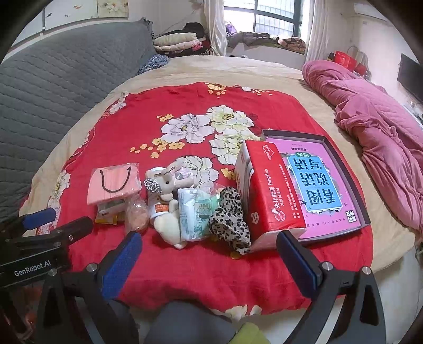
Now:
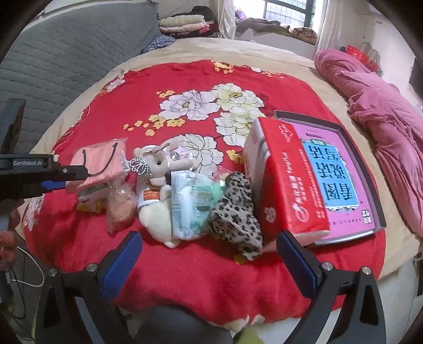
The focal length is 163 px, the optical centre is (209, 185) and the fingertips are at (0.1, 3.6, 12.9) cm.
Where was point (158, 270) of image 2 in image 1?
[169, 268]
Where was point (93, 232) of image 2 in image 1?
[110, 241]
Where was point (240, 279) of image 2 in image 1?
[236, 272]
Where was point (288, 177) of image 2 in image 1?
[269, 188]
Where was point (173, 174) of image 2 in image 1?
[180, 191]
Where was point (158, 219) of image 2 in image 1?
[169, 226]
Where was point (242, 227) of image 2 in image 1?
[234, 228]
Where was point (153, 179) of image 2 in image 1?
[163, 195]
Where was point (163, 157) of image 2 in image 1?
[170, 177]
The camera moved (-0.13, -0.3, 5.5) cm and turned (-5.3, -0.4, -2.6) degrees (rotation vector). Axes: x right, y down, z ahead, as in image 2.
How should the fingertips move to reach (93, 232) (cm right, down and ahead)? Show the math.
Match in image 1: (110, 241)
Lens distortion: too large to triangulate
Depth ~ 19.3 cm
Right of the camera ~ -17.8 cm
Down from the camera ~ 7.2 cm
Offset = (right, down, depth) - fingertips = (-17.8, 7.2, 19.3) - (0.1, 3.6, 12.9) = (-17.9, 3.6, 6.4) cm
Between the fingers? no
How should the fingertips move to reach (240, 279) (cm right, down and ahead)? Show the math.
Match in image 1: (236, 272)
Lens distortion: too large to triangulate
Depth ~ 16.2 cm
Right of the camera ~ 3.5 cm
Down from the camera ~ 10.9 cm
Offset = (right, down, depth) - fingertips = (3.5, 10.9, 16.2) - (0.1, 3.6, 12.9) = (3.4, 7.3, 3.3) cm
Between the fingers? no
